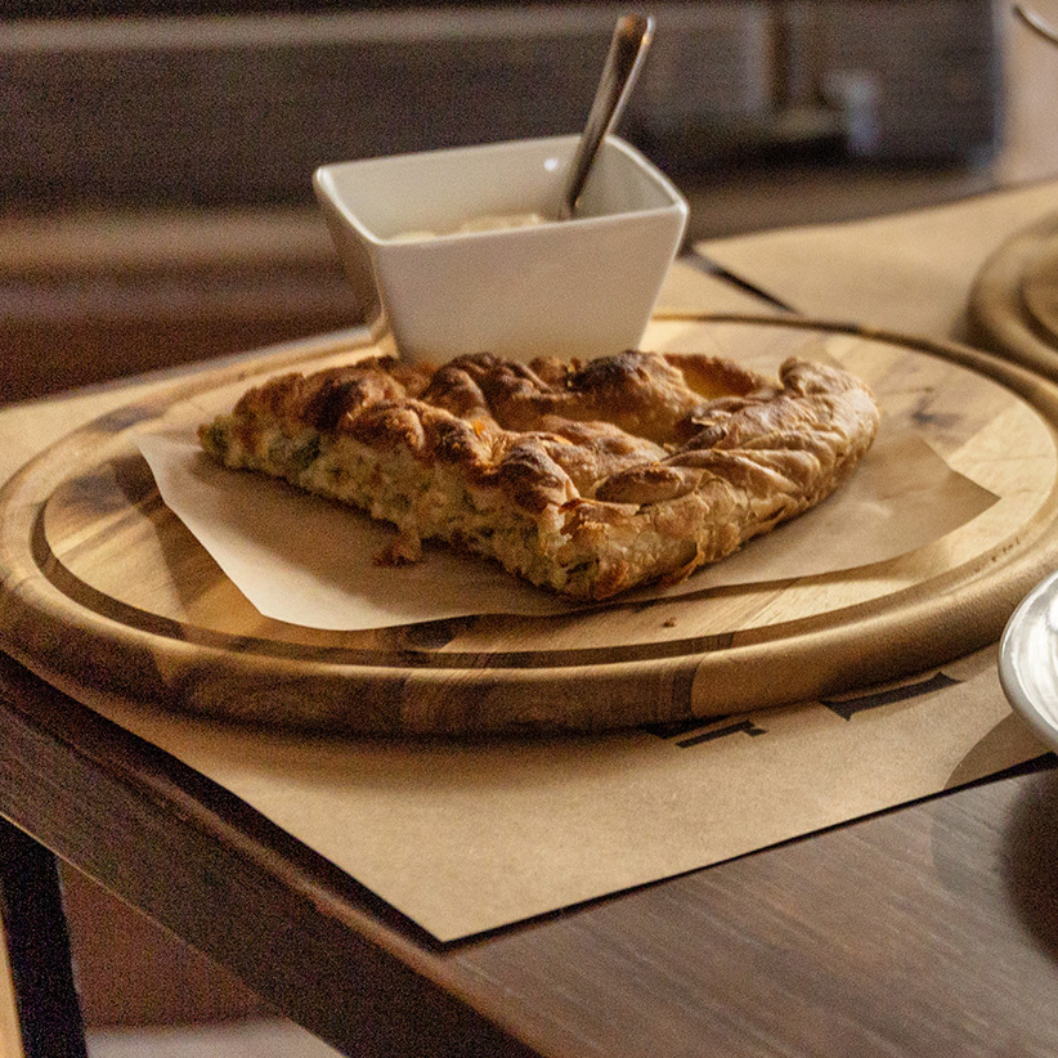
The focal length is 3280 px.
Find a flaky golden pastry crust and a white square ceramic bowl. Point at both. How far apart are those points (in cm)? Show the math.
Flaky golden pastry crust: pixel (563, 457), depth ≈ 86.4 cm
White square ceramic bowl: pixel (511, 263), depth ≈ 94.4 cm
Gap in the image plane ≈ 5.7 cm
Depth gap = 94.4 − 86.4 = 8.0 cm
Distance = √(gap in the image plane² + depth gap²) = √(5.7² + 8.0²) = 9.8 cm
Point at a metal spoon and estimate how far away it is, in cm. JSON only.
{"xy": [608, 102], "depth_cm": 101.6}
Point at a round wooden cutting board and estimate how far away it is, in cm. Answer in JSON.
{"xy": [596, 659], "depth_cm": 79.9}
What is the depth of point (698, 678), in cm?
79.3
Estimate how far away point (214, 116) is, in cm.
179.3
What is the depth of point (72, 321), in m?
1.746
